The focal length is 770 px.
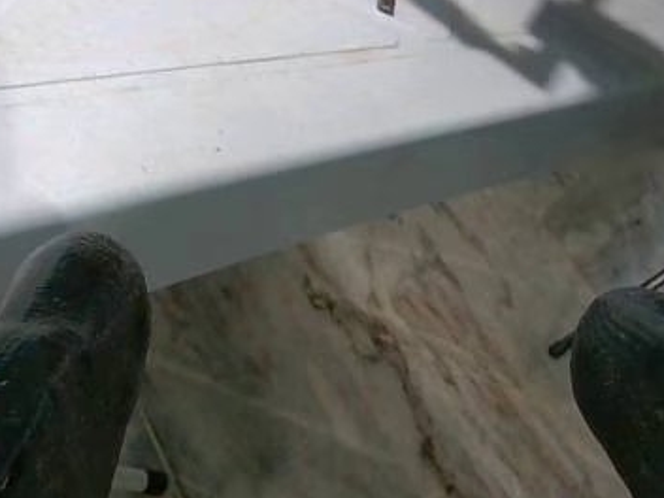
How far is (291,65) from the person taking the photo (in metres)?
0.209

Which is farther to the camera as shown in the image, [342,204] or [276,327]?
[276,327]

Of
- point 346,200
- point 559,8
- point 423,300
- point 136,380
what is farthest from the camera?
point 423,300

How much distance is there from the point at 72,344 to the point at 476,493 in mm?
1021

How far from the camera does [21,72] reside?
0.539 feet

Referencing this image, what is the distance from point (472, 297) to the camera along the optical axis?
49.04 inches

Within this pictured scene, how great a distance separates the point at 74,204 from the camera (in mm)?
148

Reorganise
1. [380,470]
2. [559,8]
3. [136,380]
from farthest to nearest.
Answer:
[380,470] > [559,8] > [136,380]

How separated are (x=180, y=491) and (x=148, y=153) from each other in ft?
2.479

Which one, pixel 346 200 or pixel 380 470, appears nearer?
pixel 346 200

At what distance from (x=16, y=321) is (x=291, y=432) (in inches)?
35.47

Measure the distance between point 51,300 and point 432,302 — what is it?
44.71 inches

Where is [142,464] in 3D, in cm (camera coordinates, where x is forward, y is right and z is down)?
(84.3, -21.6, 24.3)

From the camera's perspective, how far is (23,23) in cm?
17.5

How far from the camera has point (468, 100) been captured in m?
0.235

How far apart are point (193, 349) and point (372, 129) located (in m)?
0.783

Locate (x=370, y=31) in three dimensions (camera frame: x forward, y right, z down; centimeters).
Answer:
(23.9, 1.1, -6.8)

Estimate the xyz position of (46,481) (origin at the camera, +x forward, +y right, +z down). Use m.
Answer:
(0.065, -0.025, 0.020)

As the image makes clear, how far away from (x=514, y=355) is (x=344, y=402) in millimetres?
339

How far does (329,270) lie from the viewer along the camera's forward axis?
113.3cm

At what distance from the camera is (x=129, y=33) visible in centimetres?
18.9

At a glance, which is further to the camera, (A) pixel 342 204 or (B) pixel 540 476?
(B) pixel 540 476

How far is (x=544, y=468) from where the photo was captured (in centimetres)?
109.6
